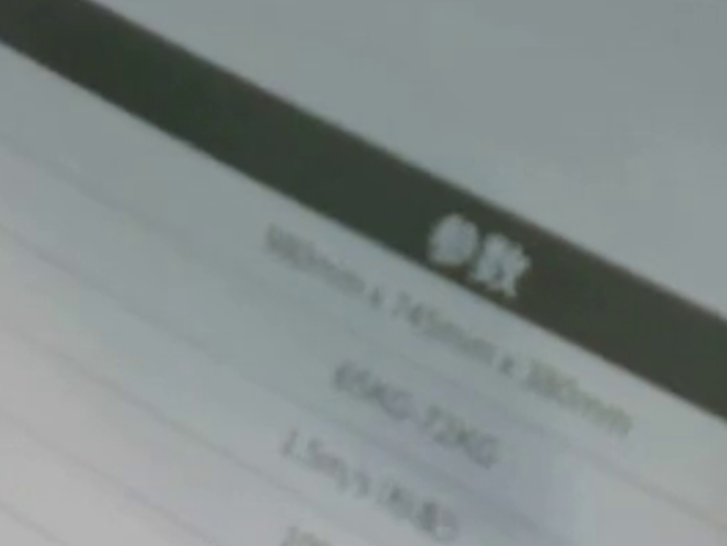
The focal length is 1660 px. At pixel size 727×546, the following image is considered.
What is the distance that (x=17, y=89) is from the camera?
0.571 ft

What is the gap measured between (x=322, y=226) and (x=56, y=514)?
1.65 inches

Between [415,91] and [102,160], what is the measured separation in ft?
0.11

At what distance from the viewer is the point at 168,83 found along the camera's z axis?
16.6 centimetres

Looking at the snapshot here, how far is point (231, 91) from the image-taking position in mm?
163

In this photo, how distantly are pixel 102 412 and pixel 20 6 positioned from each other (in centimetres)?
4.3

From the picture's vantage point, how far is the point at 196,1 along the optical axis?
0.17 metres

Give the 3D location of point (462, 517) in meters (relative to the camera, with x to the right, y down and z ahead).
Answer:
(0.009, 0.022, 0.152)

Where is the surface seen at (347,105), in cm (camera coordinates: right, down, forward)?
(-0.2, -1.6, 15.7)

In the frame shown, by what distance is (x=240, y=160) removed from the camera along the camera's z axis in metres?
0.16

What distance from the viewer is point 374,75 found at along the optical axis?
0.513 feet

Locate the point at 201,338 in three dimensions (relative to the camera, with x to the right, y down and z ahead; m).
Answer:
(-0.016, 0.006, 0.164)

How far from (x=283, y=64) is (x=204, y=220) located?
17 millimetres

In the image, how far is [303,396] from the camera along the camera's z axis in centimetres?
15.9

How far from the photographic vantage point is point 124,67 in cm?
16.8

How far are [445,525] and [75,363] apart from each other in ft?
0.14

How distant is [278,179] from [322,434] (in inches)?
0.98

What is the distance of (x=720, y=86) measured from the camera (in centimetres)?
14.3
